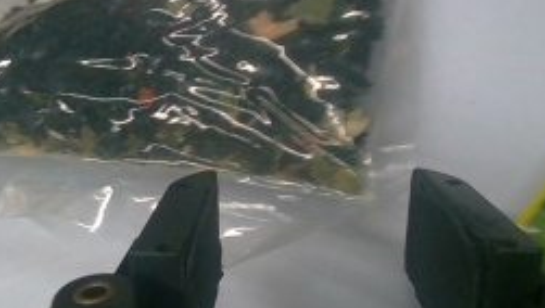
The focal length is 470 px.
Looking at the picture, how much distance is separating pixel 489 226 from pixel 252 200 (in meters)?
0.073

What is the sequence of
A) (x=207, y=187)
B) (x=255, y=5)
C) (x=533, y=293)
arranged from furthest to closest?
(x=255, y=5) > (x=207, y=187) > (x=533, y=293)

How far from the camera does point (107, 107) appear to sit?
139 mm

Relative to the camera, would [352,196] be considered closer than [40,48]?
Yes

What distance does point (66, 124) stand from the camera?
0.473ft

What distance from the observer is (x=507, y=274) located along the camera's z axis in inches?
2.67

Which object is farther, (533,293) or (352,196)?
(352,196)

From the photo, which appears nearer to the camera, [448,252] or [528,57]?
[448,252]

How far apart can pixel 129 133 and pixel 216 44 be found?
35mm

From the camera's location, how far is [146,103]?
5.29 inches

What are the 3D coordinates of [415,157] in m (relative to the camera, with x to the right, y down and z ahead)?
(0.039, 0.001, 0.128)

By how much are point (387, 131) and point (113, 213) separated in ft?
0.283

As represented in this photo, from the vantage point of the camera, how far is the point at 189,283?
0.072 m

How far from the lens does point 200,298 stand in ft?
0.256

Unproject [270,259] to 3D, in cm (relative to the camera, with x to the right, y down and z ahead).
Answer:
(-0.1, 2.8, 12.3)

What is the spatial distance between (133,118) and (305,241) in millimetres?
60

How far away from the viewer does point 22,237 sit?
0.150m

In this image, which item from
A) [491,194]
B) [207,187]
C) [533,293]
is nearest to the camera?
[533,293]

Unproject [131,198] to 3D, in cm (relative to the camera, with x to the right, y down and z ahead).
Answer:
(-4.4, 1.4, 14.7)

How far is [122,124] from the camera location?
13.6cm

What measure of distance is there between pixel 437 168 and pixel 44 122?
118mm

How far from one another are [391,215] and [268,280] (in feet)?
0.118

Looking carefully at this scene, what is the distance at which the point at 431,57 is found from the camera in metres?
0.146
